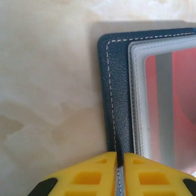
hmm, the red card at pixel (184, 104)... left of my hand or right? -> right
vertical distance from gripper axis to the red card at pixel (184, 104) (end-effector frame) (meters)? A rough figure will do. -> 0.02 up
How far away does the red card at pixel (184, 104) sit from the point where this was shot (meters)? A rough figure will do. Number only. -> 0.11
